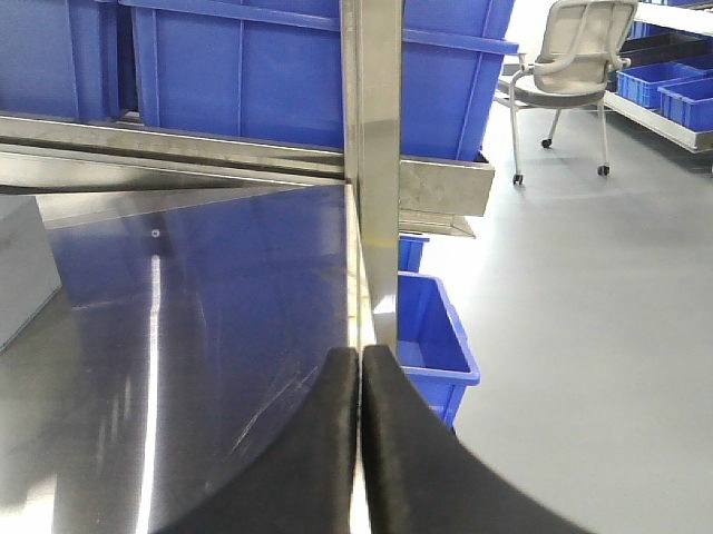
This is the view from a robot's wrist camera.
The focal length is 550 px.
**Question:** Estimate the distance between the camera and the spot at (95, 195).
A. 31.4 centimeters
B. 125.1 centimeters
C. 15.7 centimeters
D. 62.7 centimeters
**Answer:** D

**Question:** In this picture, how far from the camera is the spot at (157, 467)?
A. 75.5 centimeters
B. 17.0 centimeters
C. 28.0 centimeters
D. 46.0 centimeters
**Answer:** C

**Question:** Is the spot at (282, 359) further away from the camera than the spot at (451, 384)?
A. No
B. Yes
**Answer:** A

